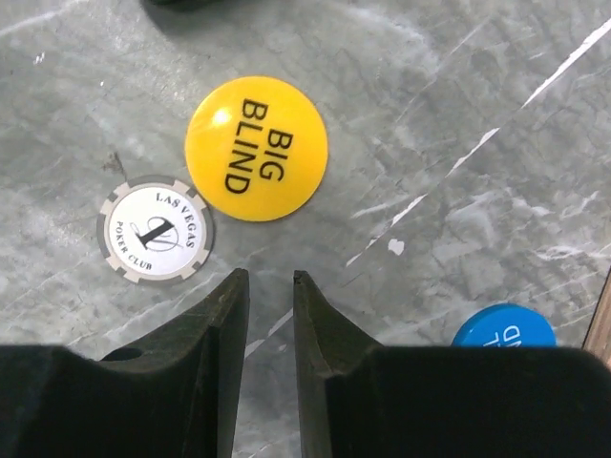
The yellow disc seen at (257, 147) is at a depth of 0.145 m.
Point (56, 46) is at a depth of 0.129 m.
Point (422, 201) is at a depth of 0.167 m.
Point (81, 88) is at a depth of 0.133 m.
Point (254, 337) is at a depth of 0.163 m.
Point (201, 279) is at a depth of 0.154 m.
